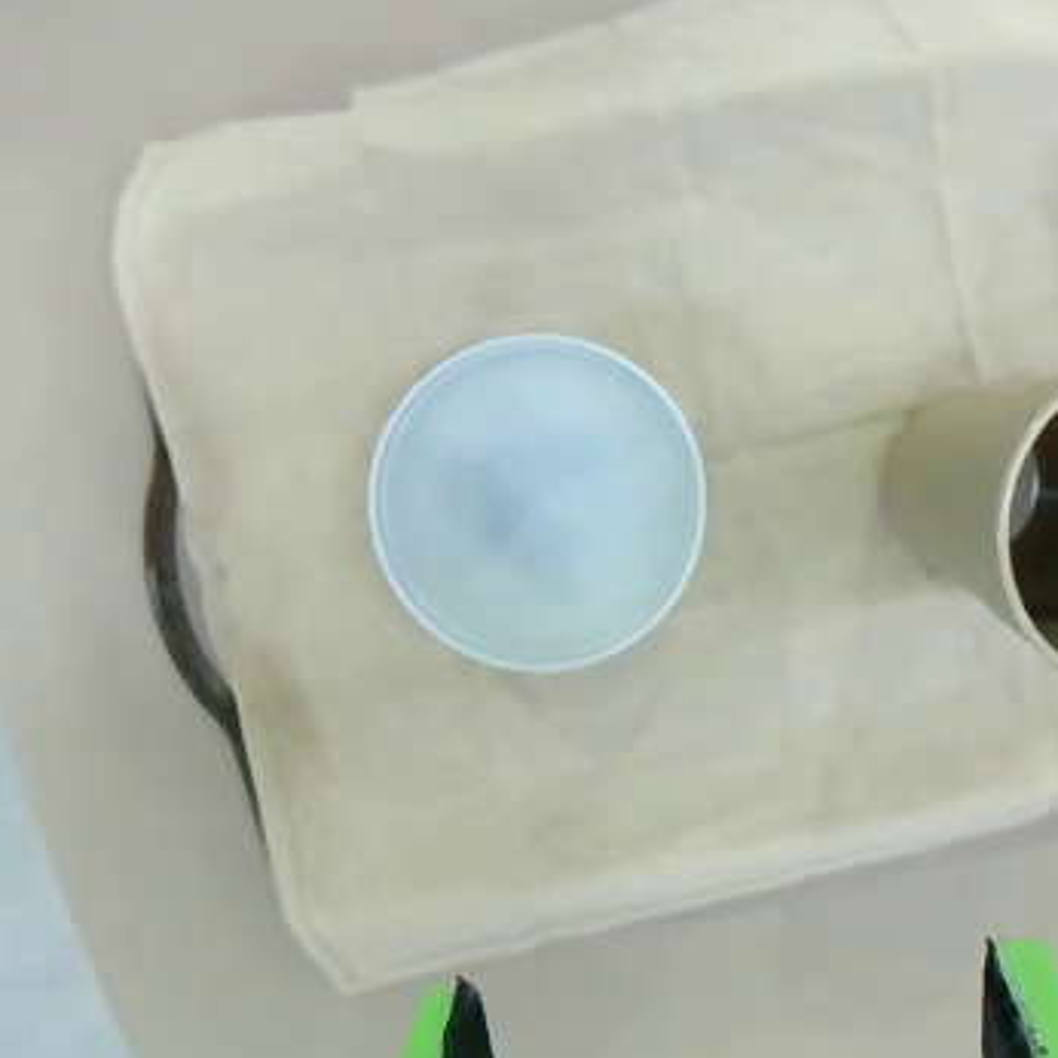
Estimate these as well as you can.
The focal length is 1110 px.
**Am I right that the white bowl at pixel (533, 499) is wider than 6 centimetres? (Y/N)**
Y.

